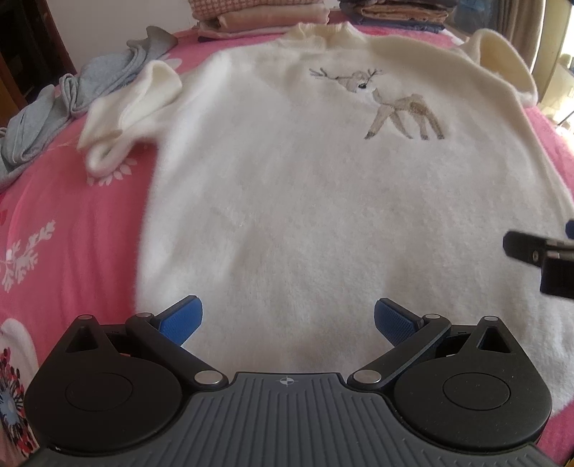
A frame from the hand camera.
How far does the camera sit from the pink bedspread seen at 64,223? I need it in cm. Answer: I'd say 21.5 centimetres.
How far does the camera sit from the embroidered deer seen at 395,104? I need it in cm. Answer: I'd say 25.6 centimetres.
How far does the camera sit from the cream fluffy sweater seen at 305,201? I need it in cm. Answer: I'd say 20.2 centimetres.
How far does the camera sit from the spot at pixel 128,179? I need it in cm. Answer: I'd say 23.4 centimetres.
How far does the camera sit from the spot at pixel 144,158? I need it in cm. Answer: I'd say 24.7 centimetres.
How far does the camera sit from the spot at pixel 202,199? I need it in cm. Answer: I'd say 20.5 centimetres.
